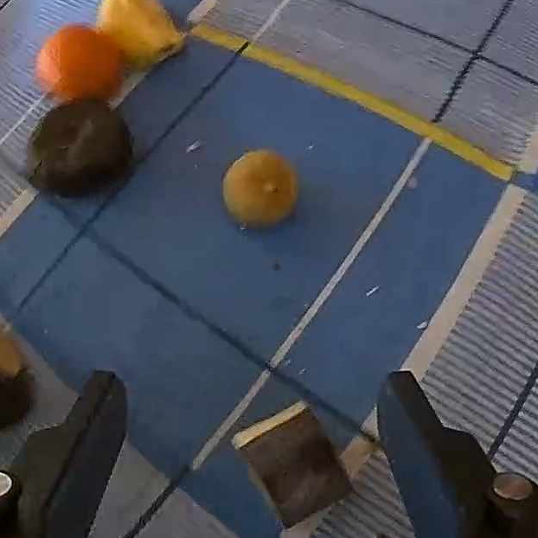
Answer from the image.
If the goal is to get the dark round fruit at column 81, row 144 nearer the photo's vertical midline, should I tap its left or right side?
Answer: left
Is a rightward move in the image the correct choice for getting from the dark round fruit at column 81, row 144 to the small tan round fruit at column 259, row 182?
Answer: yes
